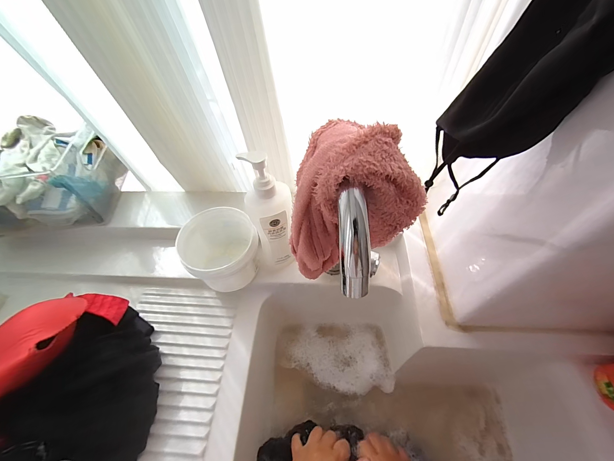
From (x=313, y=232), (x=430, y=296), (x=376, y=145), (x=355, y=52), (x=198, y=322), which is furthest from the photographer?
(x=198, y=322)

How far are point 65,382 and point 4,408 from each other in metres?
0.050

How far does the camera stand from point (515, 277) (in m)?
0.268

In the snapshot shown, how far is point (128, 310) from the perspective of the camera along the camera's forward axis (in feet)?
1.436

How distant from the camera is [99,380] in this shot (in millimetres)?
348

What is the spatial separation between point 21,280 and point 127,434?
0.399 meters

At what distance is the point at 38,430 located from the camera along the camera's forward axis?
0.982ft

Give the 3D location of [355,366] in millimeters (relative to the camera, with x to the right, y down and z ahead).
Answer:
(92, 257, 497)

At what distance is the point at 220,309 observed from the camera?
46.6 cm

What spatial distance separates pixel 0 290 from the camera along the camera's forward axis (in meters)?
0.485

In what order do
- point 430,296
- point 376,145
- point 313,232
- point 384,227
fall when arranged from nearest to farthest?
point 376,145, point 384,227, point 313,232, point 430,296

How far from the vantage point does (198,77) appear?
1.151 ft

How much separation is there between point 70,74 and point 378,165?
49.9 centimetres

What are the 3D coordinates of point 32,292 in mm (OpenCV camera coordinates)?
(-539, 121, 516)

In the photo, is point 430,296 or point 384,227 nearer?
point 384,227

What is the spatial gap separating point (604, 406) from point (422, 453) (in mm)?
263

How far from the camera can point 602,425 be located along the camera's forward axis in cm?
33.1

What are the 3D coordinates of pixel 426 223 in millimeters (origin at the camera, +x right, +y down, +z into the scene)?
(220, -13, 486)

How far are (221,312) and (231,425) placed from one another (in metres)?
0.167

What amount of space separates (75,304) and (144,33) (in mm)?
336

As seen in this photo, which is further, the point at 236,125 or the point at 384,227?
the point at 236,125

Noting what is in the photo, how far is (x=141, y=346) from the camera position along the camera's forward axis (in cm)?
38.2
